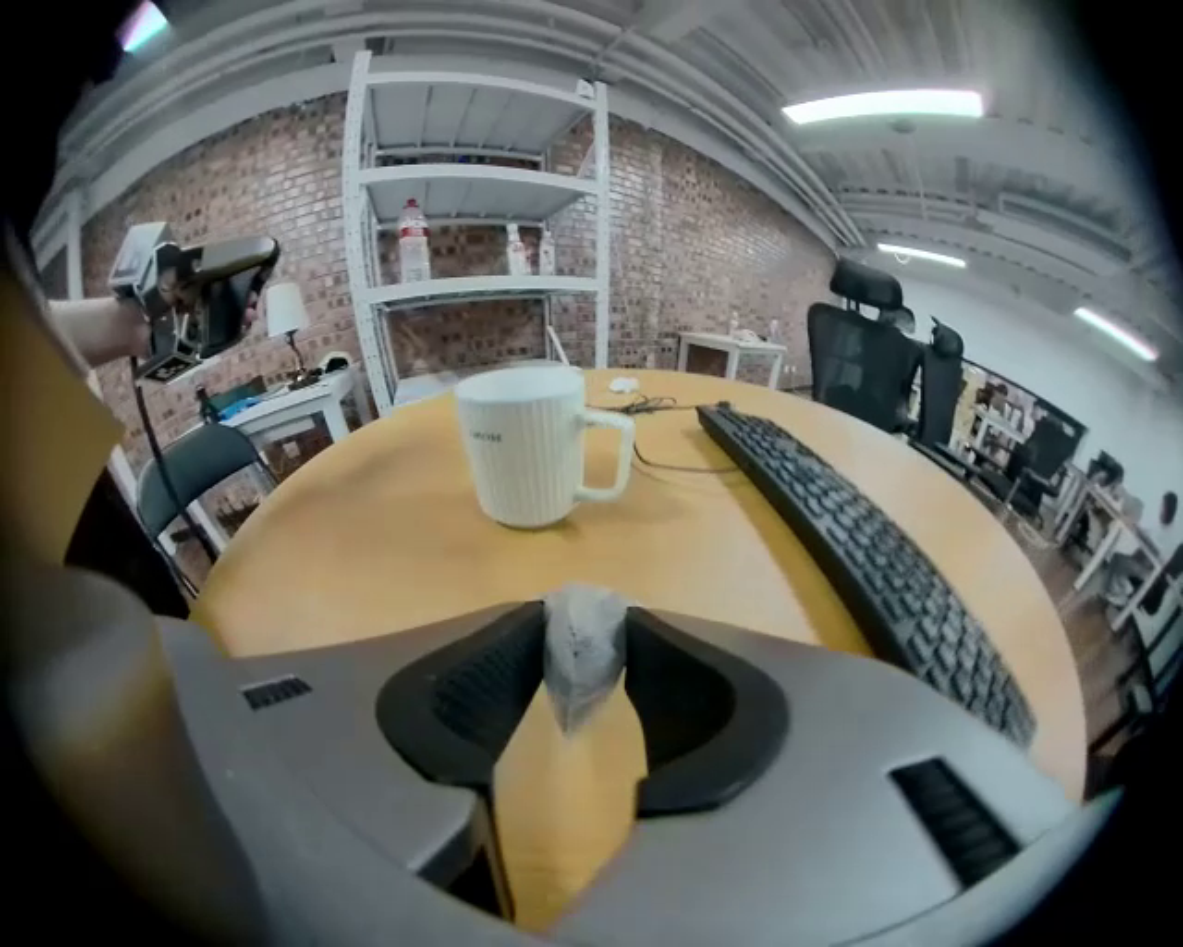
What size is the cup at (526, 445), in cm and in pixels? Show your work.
Actual size ~ 11.2 cm
Opposite edges: (470, 461), (628, 418)
Apparent size = sqrt((628 - 470)**2 + (461 - 418)**2) = 164 px
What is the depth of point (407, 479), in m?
0.25
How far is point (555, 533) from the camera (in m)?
0.20
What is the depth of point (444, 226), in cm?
103.0
